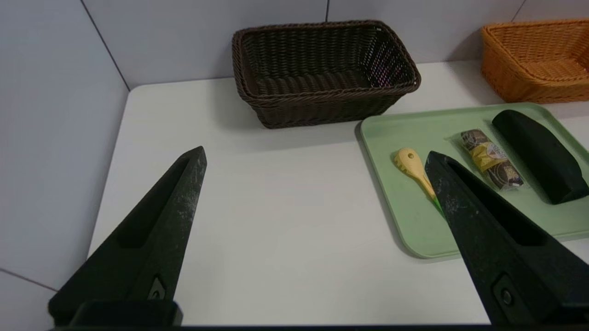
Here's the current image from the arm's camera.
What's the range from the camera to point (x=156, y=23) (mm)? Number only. 510
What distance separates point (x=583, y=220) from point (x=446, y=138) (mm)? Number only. 219
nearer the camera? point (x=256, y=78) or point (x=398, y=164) point (x=398, y=164)
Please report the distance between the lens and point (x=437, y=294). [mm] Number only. 369
